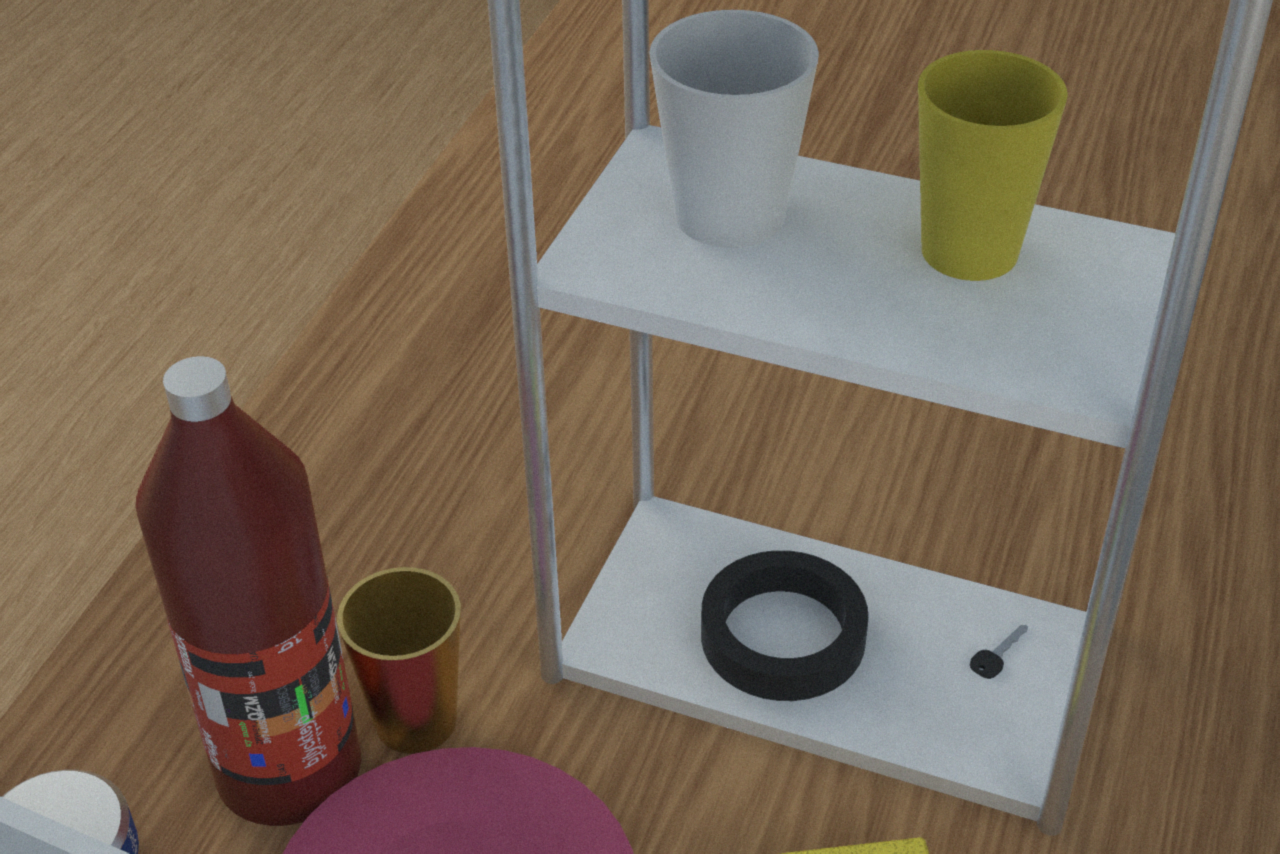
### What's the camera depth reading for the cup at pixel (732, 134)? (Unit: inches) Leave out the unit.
34.5

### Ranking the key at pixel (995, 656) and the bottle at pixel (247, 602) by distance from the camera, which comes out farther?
key

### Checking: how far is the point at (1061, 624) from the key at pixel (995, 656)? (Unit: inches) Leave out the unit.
2.2

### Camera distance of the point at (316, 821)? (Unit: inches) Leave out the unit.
40.7

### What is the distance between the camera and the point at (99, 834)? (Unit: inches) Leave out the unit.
39.5

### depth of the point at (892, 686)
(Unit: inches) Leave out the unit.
43.3

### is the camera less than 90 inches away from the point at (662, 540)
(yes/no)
yes

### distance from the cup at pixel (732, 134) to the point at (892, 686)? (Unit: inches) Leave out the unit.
15.5

